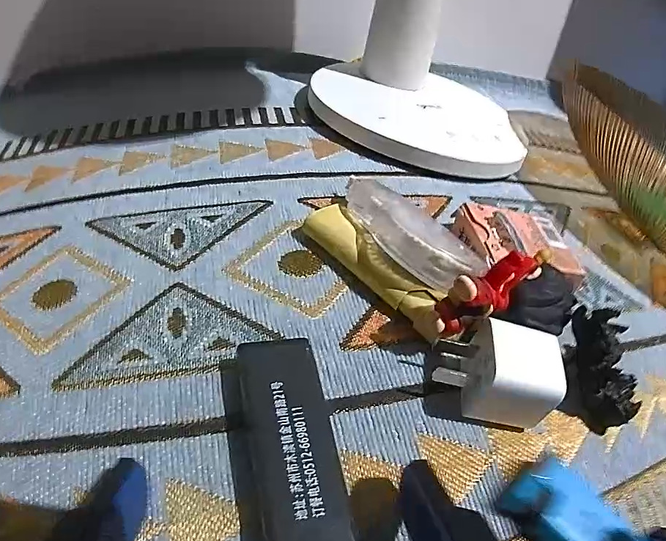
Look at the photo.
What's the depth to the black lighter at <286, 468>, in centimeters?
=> 11.1 centimeters from the camera.
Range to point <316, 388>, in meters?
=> Roughly 0.132 meters.
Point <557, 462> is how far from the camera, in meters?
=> Close to 0.122 meters.
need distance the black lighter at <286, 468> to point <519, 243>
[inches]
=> My estimate is 5.5 inches.
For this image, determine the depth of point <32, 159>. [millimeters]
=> Around 216 millimeters.
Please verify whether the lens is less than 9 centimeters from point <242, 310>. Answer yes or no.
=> No
